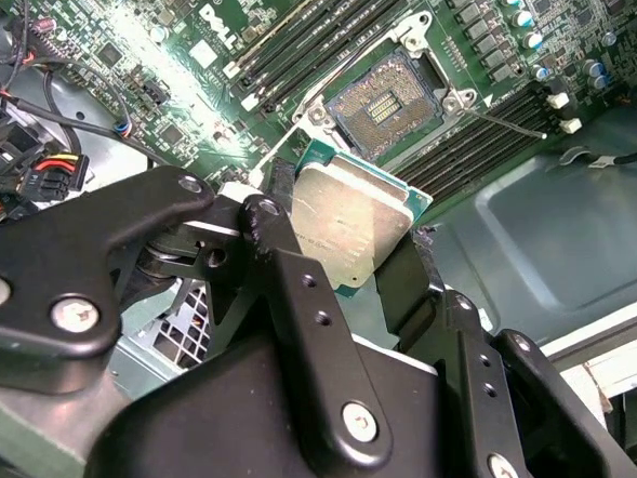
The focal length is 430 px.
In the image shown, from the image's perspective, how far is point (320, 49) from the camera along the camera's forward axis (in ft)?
0.841

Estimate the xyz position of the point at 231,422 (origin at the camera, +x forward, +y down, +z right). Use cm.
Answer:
(6.2, 2.7, -1.3)

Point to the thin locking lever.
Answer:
[507,122]

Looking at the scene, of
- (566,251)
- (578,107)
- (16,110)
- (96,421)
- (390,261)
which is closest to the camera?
(96,421)

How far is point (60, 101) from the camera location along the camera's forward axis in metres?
0.285

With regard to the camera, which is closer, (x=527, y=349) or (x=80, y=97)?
(x=527, y=349)

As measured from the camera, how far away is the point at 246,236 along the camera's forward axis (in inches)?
4.20

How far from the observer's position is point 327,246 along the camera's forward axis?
0.150 meters

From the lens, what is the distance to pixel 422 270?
0.432 ft

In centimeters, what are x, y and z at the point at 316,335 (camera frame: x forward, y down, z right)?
(7.5, 1.7, 0.0)

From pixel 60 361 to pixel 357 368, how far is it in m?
0.045

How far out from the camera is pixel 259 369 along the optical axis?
0.072m

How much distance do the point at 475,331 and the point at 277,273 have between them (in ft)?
0.185

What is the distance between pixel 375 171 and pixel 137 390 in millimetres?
248

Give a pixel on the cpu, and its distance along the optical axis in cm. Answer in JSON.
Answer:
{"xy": [350, 225], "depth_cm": 14.6}

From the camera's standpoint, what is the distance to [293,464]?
0.200 ft

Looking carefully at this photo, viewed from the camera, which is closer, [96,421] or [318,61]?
[96,421]

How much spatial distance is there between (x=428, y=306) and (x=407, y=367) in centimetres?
3.7

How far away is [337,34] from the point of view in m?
0.252
